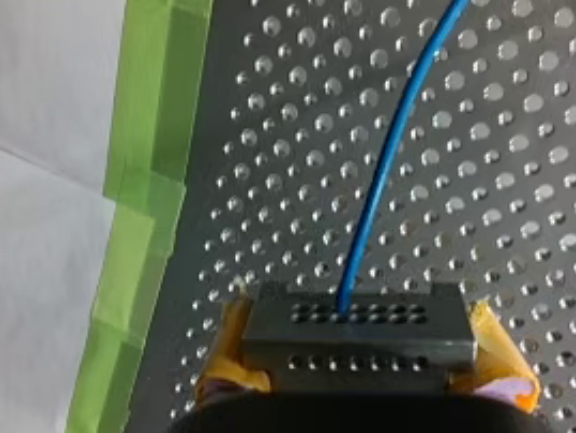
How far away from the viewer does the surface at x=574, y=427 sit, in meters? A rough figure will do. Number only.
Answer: 0.34
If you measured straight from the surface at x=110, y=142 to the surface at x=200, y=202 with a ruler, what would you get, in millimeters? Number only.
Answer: 65
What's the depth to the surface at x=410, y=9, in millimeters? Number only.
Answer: 316
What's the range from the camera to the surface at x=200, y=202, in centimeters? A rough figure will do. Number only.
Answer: 38
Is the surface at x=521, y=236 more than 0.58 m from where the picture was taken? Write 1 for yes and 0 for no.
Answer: 0
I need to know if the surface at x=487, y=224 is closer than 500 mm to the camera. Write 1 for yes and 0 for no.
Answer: 1
